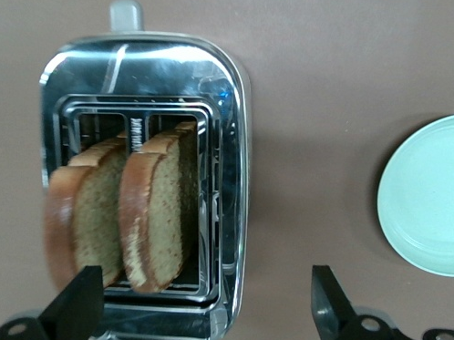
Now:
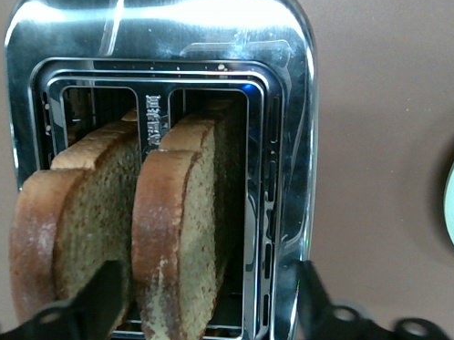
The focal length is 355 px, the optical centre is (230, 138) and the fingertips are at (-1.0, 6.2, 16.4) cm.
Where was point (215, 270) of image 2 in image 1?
[181, 243]
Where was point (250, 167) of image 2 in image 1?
[201, 166]
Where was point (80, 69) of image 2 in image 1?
[89, 102]
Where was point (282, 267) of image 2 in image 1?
[225, 236]
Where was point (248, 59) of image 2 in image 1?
[196, 95]
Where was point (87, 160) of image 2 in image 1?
[92, 161]
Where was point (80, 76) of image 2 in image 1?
[89, 106]
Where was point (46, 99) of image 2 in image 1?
[64, 121]
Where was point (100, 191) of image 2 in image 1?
[101, 182]
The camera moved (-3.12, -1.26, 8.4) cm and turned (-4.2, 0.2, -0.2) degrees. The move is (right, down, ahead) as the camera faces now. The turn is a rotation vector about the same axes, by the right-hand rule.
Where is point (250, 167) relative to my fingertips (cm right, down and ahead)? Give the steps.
Match in image 1: (201, 166)
Lens distortion: small
With the camera's turn undone = (201, 166) rotated by (4.2, -0.2, 0.2) degrees = (200, 140)
Parallax in x = 200 − 250 = -50 px
Pixels from centre = 200 − 230 = -30 px
Depth = (focal length × move right − pixels from centre × move ahead) / parallax = (355 × (-3.12) − (-30) × 8.4) / (-50) = (-1107.6 − (-252)) / (-50) = -855.6 / (-50) = 17.1 cm
Right of the camera = (x − centre x) × depth / focal length = (250 − 230) × 17.1 / 355 = 1.0 cm
Down from the camera = (y − centre y) × depth / focal length = (167 − 138) × 17.1 / 355 = 1.4 cm
Offset = (right, down, depth) − fingertips = (1.0, 1.4, 17.1) − (-1.0, 6.2, 16.4) = (2.0, -4.8, 0.7) cm
Between the fingers? no
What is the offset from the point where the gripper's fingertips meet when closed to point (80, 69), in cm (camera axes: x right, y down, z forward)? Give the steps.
Match in image 1: (89, 102)
Lens distortion: small
With the camera's turn undone = (89, 102) rotated by (4.2, -0.2, 0.2) degrees = (86, 75)
Parallax in x = 86 − 80 = 6 px, too small to triangulate
Depth ≈ 16.0 cm
Right of the camera = (x − centre x) × depth / focal length = (80 − 230) × 16.0 / 355 = -6.8 cm
Down from the camera = (y − centre y) × depth / focal length = (69 − 138) × 16.0 / 355 = -3.1 cm
Offset = (right, down, depth) − fingertips = (-6.8, -3.1, 16.0) − (-1.0, 6.2, 16.4) = (-5.8, -9.3, -0.4) cm
Between the fingers? no
